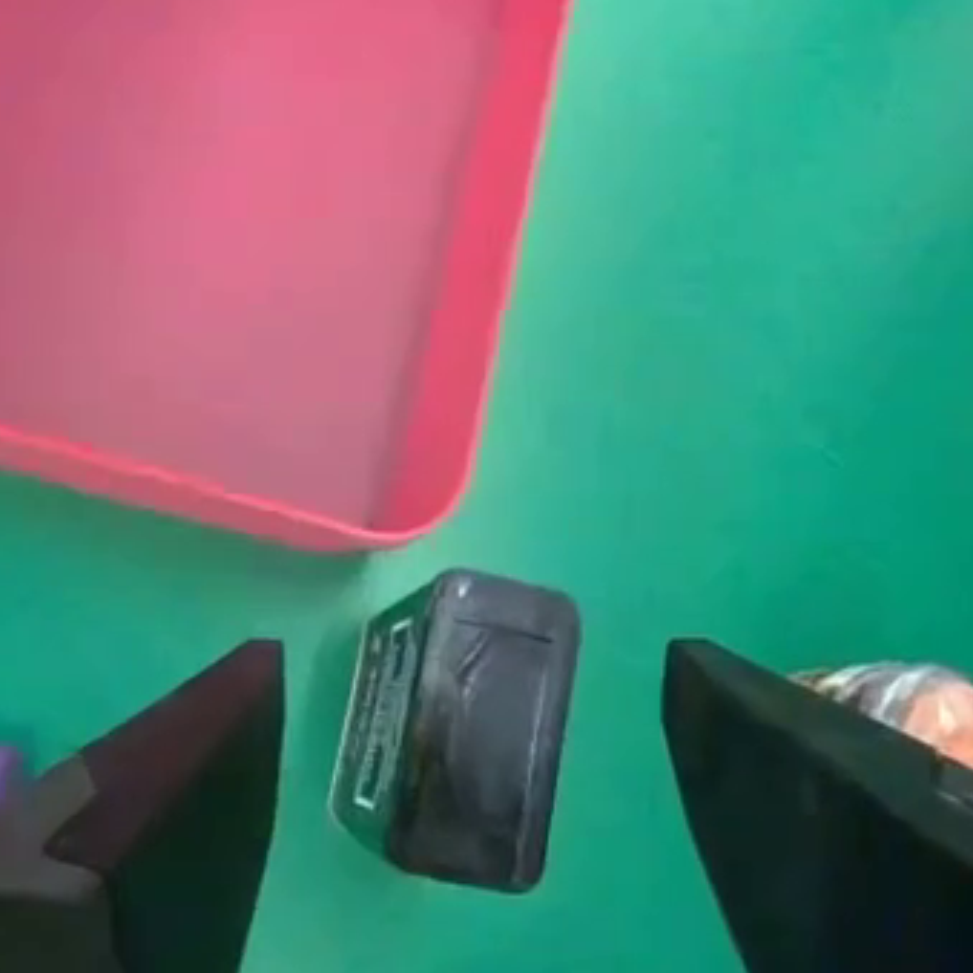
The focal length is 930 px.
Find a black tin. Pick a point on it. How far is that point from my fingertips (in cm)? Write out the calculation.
Where the fingertips would meet: pixel (479, 676), depth ≈ 11.0 cm
Black tin: pixel (454, 727), depth ≈ 17.7 cm
Forward = object depth - fingertip depth = 17.7 - 11.0 = 6.7 cm
Right of the fingertips ≈ 0.2 cm
Down from the fingertips ≈ 2.2 cm
Distance = √(forward² + right² + down²) = √(6.7² + 0.2² + 2.2²) = 7.1 cm
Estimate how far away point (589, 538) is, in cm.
28.0
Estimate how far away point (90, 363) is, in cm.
26.1
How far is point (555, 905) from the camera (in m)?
0.255
